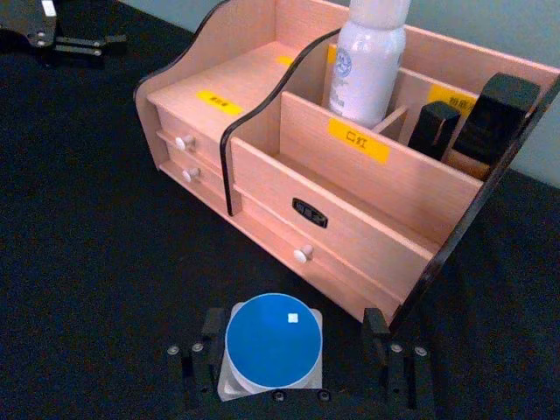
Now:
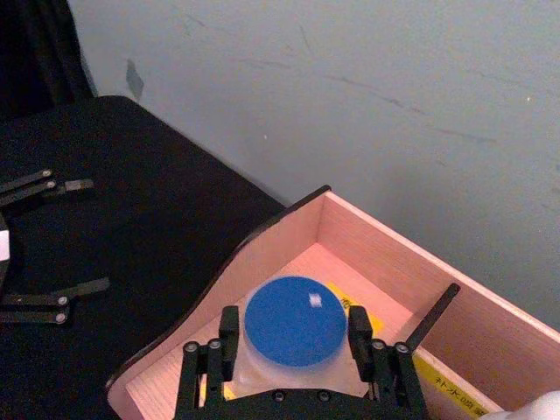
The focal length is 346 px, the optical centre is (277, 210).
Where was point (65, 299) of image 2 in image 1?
[98, 43]
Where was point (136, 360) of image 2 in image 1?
[152, 77]
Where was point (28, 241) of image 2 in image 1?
[49, 87]
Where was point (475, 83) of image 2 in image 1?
out of view
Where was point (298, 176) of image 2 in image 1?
hidden
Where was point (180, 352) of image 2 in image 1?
[181, 83]
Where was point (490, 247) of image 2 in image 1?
hidden
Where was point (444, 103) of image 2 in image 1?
out of view
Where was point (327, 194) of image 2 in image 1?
out of view
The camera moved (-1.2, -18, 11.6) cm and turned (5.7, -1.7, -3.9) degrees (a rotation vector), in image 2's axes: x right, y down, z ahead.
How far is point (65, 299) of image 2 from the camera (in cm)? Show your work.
Same point in image 1: (98, 43)
Lens distortion: small
Without the rotation = (98, 43) rotated by (-5.7, 1.7, 3.9) degrees = (128, 75)
Parallax in y = 75 - 299 = -224 px
Pixels from centre = 75 - 210 = -135 px
Depth = (focal length * move down - pixels from centre * move ahead) / parallax = (346 * (-18) - (-135) * 11.6) / (-224) = (-6228 - (-1566)) / (-224) = -4662 / (-224) = 20.8 cm
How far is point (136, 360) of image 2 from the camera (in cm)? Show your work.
Same point in image 1: (152, 77)
Lens distortion: small
Without the rotation = (152, 77) rotated by (-5.7, 1.7, 3.9) degrees = (175, 109)
Parallax in y = 109 - 360 = -251 px
Pixels from centre = 109 - 210 = -101 px
Depth = (focal length * move down - pixels from centre * move ahead) / parallax = (346 * (-18) - (-101) * 11.6) / (-251) = (-6228 - (-1171.6)) / (-251) = -5056.4 / (-251) = 20.1 cm
